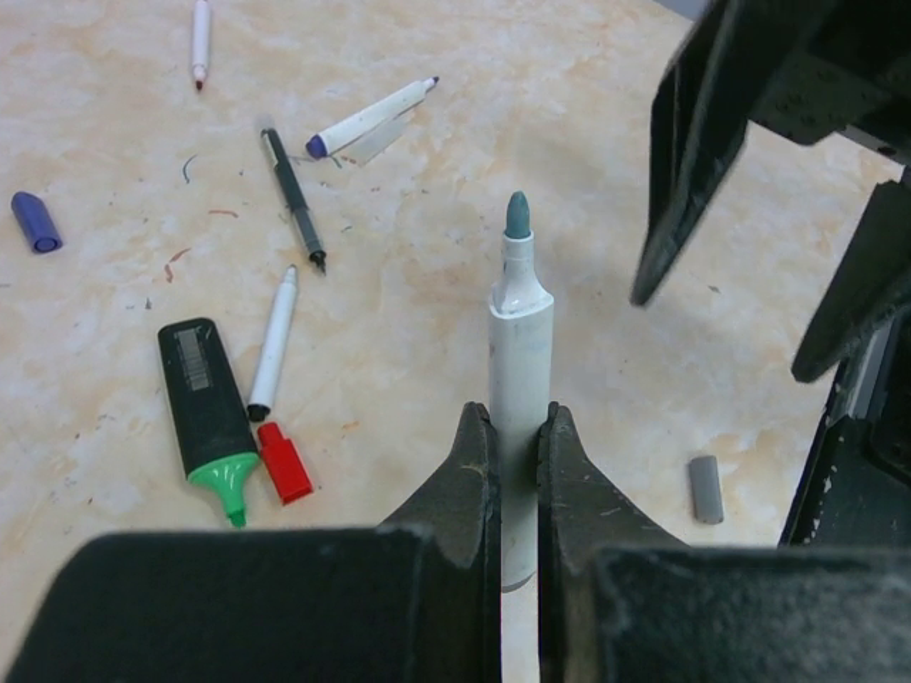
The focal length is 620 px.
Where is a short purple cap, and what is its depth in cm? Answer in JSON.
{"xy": [29, 209], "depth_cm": 28.7}
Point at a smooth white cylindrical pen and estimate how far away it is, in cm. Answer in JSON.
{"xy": [285, 298], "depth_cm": 29.6}
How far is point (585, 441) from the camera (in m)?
0.30
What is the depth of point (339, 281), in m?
0.32
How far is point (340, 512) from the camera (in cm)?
25.5
